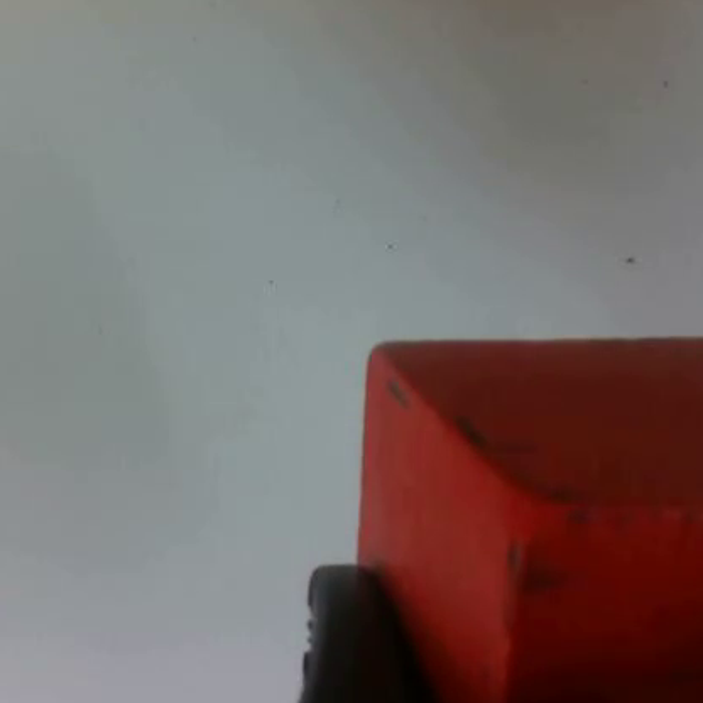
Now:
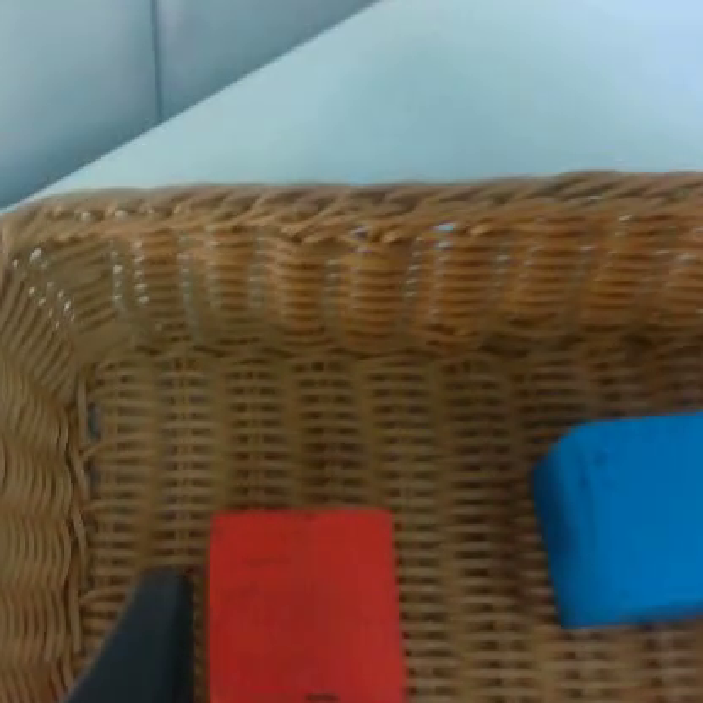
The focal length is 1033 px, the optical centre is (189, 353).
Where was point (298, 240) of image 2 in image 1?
out of view
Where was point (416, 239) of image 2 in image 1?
out of view
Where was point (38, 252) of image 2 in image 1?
out of view
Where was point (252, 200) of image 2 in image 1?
out of view
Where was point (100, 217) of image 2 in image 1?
out of view
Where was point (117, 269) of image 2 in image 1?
out of view
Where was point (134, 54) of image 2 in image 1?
out of view
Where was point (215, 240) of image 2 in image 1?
out of view
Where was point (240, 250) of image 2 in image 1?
out of view
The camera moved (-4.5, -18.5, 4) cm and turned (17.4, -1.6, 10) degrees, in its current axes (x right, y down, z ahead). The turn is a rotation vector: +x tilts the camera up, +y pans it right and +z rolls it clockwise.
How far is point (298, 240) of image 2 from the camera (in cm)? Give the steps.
Same point in image 1: out of view, so can't triangulate
Estimated depth ≈ 31.2 cm
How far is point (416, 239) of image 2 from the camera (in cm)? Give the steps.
Same point in image 1: out of view, so can't triangulate
Estimated depth ≈ 31.1 cm
